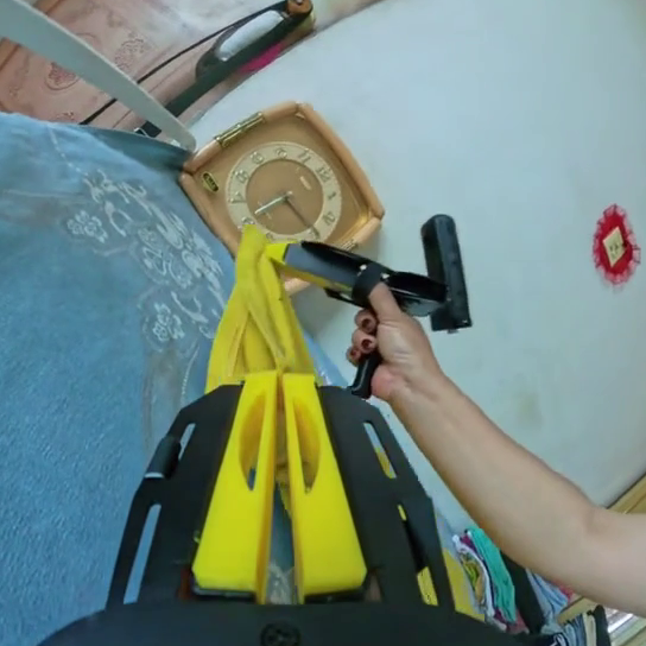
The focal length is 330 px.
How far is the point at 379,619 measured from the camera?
4.2 centimetres

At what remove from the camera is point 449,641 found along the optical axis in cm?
3.8

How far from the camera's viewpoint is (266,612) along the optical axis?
0.137 feet

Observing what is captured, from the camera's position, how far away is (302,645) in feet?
0.121

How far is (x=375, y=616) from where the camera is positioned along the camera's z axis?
43 mm

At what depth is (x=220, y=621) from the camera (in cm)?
3.9

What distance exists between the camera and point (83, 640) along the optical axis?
2.9 cm

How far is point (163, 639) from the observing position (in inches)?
1.32
